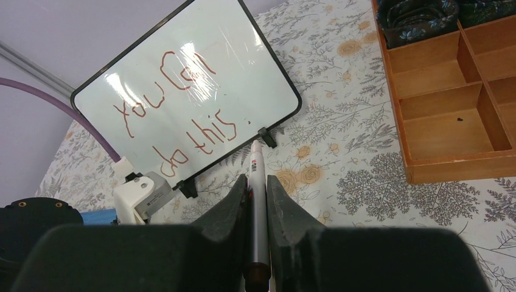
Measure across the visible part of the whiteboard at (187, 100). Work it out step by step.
Real size ≈ 20.8 cm
Endpoints: (146, 35), (223, 158)
Apparent size = √((223 - 146)² + (158 - 35)²) = 145 px
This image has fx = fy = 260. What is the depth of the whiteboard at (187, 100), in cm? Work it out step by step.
Distance from the camera = focal length × real size / apparent size = 260 × 20.8 / 145 = 37.3 cm
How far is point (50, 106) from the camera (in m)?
0.84
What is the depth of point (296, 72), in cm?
48.2
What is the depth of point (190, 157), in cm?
42.3
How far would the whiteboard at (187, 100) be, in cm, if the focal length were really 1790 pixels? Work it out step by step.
Distance from the camera = focal length × real size / apparent size = 1790 × 20.8 / 145 = 256.8 cm
